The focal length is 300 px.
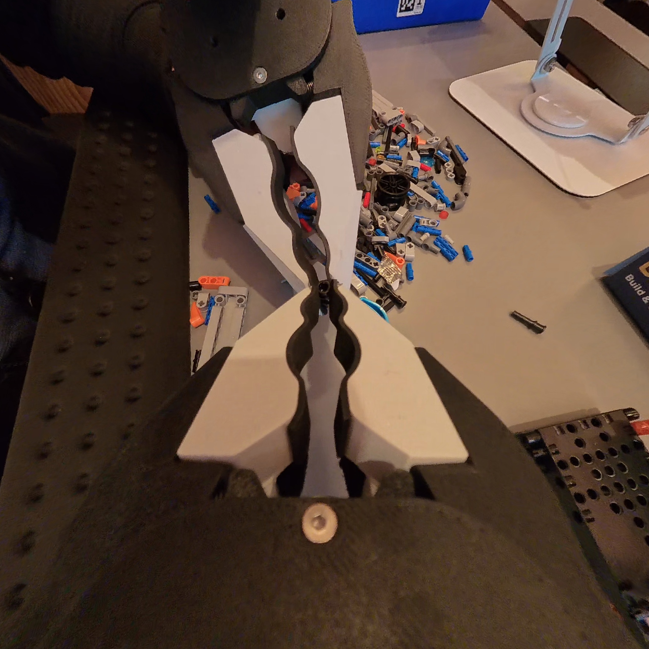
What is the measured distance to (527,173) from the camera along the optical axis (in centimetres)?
30.6

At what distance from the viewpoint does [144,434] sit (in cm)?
6.9

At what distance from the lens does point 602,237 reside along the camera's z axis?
0.889 feet

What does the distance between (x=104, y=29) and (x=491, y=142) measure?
0.381 m

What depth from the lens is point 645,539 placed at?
0.517 ft

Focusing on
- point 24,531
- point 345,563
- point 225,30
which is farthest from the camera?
point 24,531

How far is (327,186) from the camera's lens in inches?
5.58

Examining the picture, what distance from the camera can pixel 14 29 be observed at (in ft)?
0.788

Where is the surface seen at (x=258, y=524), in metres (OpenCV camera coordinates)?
(-0.011, 0.033, 0.050)

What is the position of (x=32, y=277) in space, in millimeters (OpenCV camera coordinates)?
(-227, -37, 229)

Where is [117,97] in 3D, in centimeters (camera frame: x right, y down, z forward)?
(-21.3, -23.4, 29.9)

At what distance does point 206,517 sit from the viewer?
5.1cm

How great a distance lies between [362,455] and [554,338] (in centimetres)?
22.8

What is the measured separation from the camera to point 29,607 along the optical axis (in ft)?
0.465

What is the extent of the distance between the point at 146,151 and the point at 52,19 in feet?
0.360

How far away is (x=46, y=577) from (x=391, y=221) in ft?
1.026

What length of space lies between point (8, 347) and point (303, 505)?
275 mm

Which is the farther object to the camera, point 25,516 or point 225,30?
point 25,516

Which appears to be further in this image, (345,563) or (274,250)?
(274,250)

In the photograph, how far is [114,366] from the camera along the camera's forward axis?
0.628 ft

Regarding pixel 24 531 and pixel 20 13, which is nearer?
pixel 24 531

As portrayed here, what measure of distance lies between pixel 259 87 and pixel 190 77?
0.031m

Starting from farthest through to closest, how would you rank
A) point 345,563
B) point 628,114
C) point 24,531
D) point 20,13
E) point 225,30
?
point 628,114 > point 20,13 > point 24,531 > point 225,30 > point 345,563
